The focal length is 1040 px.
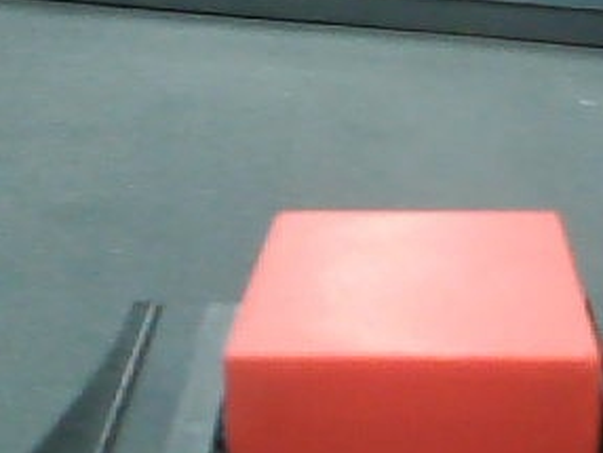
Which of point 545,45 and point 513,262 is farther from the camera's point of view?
point 545,45

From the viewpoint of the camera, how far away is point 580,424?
0.332 feet

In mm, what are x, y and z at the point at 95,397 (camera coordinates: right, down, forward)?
(-18, 15, 100)

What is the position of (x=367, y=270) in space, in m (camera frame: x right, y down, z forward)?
(0.007, 0.004, 0.106)

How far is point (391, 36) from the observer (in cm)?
105.7

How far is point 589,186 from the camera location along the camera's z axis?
2.493ft

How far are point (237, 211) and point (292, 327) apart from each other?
1.968 feet

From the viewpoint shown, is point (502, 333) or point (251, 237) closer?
point (502, 333)

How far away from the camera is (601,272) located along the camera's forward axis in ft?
2.132

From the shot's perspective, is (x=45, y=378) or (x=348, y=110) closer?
(x=45, y=378)

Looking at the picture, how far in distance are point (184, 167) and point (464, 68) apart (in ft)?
1.139

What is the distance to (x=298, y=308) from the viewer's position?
0.331ft

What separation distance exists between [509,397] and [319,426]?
17 millimetres

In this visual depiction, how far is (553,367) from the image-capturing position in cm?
9.2

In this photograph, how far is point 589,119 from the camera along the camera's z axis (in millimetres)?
881

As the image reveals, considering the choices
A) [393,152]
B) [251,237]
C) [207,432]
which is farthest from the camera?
[393,152]

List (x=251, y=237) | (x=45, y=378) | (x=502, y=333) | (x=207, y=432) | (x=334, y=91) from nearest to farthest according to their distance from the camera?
1. (x=502, y=333)
2. (x=207, y=432)
3. (x=45, y=378)
4. (x=251, y=237)
5. (x=334, y=91)

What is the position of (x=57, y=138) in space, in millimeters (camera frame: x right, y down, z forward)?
(-177, -66, 785)

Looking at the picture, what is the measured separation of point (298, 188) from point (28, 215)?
0.579ft

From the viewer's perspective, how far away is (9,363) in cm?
54.5

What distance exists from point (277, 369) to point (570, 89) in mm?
895

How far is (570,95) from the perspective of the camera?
932 mm
